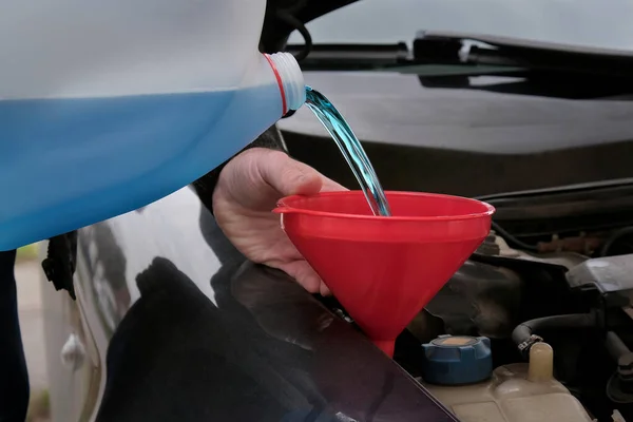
Prompt: what length is the funnel rim
Use metres.
Response: The estimate for the length of the funnel rim is 0.144 m.

Prompt: For a 0.06 m opening, is the red funnel narrow enough?
Response: no

Prompt: Let me check the distance from the red funnel at column 384, row 250 to the funnel rim at column 380, row 217. Use metres.
Response: The straight-line distance between the red funnel at column 384, row 250 and the funnel rim at column 380, row 217 is 0.022 m.

Prompt: The length of the blue plastic cap at column 457, row 360 is what? Use metres.
Response: The overall length of the blue plastic cap at column 457, row 360 works out to 0.048 m.

Prompt: Where along the depth axis is the blue plastic cap at column 457, row 360, counting from the camera? Use metres.
Response: The blue plastic cap at column 457, row 360 is at a depth of 0.710 m.

